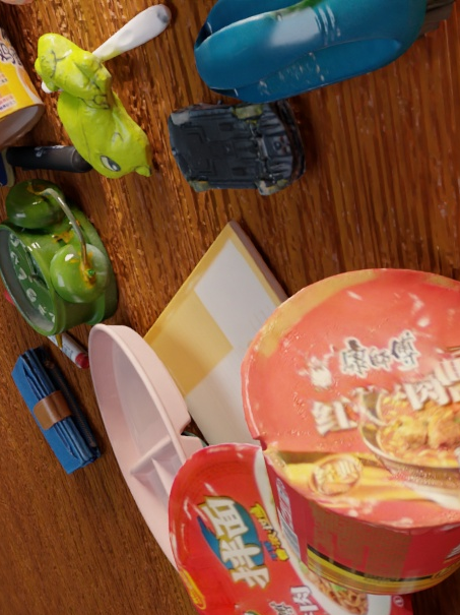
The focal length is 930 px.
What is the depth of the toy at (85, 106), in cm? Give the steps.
Edge pixels: (48, 33), (129, 174)
Physical span parallel to the image plane ≈ 10.7 cm
Span in the image = √((129 − 48)² + (174 − 33)²) = 163 px
Depth = focal length × physical span / span in the image = 930 × 10.7 / 163 = 61.0 cm
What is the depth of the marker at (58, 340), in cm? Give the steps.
Edge pixels: (6, 289), (88, 368)
Physical span parallel to the image plane ≈ 11.1 cm
Span in the image = √((88 − 6)² + (368 − 289)²) = 114 px
Depth = focal length × physical span / span in the image = 930 × 11.1 / 114 = 90.6 cm
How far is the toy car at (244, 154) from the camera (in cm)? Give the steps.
Edge pixels: (170, 148), (304, 148)
Physical span parallel to the image plane ≈ 7.4 cm
Span in the image = 304 − 170 = 134 px
Depth = focal length × physical span / span in the image = 930 × 7.4 / 134 = 51.4 cm
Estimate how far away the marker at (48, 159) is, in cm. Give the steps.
Edge pixels: (6, 159), (91, 165)
Physical span parallel to the image plane ≈ 6.7 cm
Span in the image = √((91 − 6)² + (165 − 159)²) = 85 px
Depth = focal length × physical span / span in the image = 930 × 6.7 / 85 = 73.3 cm
